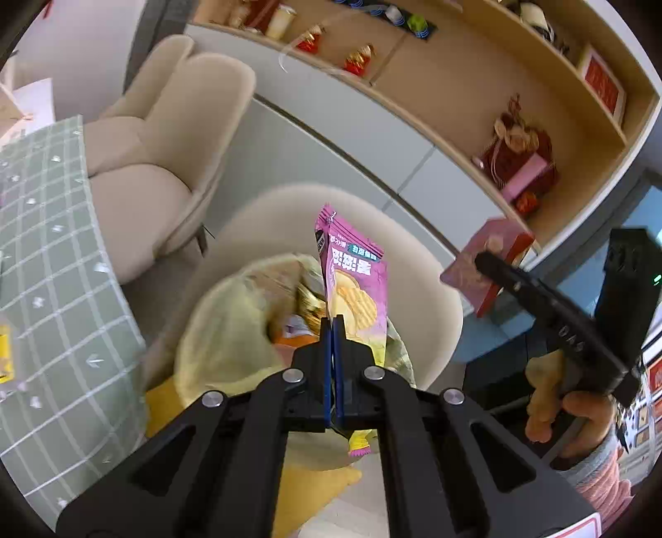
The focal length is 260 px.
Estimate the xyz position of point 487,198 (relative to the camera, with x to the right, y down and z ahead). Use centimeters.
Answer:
(41.3, -17.0, 55.1)

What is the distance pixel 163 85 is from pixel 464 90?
1169mm

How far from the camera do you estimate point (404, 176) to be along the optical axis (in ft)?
2.10

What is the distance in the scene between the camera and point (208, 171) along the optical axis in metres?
0.64

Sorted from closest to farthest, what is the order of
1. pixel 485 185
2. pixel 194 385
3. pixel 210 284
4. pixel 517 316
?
pixel 194 385, pixel 210 284, pixel 485 185, pixel 517 316

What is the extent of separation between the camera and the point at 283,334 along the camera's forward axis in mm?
231

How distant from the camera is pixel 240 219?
0.30 m

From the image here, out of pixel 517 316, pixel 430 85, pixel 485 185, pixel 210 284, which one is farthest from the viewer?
pixel 517 316

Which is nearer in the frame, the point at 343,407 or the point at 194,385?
the point at 343,407

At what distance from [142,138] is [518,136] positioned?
1.31m

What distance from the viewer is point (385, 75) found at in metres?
0.73

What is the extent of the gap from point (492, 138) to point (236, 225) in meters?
0.87

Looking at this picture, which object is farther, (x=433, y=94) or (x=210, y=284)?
(x=433, y=94)

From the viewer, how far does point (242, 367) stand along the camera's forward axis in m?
0.17

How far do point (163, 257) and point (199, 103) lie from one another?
0.48 meters

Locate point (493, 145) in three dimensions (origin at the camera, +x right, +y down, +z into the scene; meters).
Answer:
(0.572, -0.412, 0.668)

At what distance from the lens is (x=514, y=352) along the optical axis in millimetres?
1257

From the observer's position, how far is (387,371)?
79mm

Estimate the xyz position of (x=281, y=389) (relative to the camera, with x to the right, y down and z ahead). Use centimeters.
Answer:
(-1.4, 3.8, 7.0)

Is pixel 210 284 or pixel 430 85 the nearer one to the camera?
pixel 210 284

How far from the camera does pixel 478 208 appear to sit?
57.7 centimetres

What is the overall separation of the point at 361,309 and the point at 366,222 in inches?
7.40

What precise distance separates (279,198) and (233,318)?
0.16 meters
